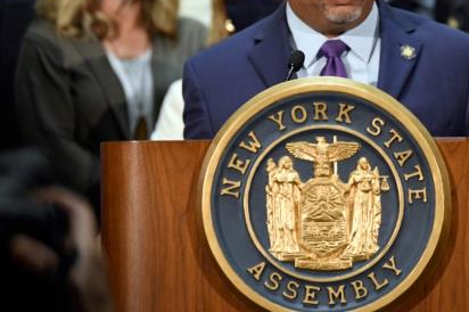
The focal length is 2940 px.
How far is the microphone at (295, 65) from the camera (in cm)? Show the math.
Edge pixels: (297, 49), (290, 80)
True size across the line of sight ~ 5.7 cm
Size in pixels = sqrt((297 - 290)**2 + (80 - 49)**2) = 32 px
Distance = focal length * true size / size in pixels = 2940 * 5.7 / 32 = 523.7 cm
